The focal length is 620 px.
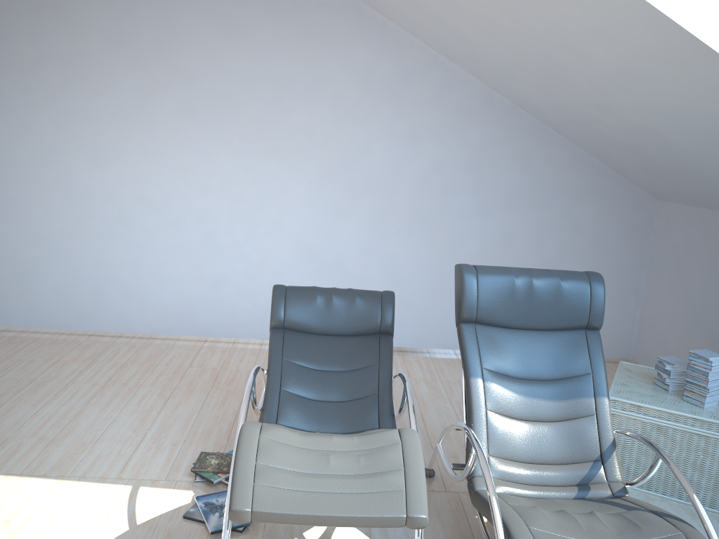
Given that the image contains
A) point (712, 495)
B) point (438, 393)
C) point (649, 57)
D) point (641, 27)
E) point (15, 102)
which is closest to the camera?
point (641, 27)

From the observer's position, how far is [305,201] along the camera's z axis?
5.32m

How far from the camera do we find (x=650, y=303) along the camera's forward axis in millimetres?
5461

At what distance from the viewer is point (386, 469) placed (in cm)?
219

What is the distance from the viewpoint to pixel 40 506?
9.82 feet

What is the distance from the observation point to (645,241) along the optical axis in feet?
18.1

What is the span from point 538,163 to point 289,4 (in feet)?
8.02

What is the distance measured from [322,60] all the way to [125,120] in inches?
66.8

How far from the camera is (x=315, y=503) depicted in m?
1.98

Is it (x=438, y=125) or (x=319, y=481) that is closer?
(x=319, y=481)

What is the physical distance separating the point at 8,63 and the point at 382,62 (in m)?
3.01

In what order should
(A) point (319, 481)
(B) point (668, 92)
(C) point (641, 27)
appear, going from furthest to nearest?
(B) point (668, 92), (C) point (641, 27), (A) point (319, 481)

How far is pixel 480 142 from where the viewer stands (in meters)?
5.28

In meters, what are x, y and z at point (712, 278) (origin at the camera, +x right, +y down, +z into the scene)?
(2.61, 0.06, 4.61)

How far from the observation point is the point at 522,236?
5456 mm

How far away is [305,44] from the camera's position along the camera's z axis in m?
5.06

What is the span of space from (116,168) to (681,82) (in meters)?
4.22

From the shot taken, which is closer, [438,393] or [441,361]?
[438,393]

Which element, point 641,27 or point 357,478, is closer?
point 357,478

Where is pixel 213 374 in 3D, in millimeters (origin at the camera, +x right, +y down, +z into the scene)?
(-1119, 806, 4782)

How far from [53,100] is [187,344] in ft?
7.52

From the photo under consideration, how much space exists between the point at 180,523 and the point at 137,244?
298 cm

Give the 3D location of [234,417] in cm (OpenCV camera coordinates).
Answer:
(-82, 97, 408)
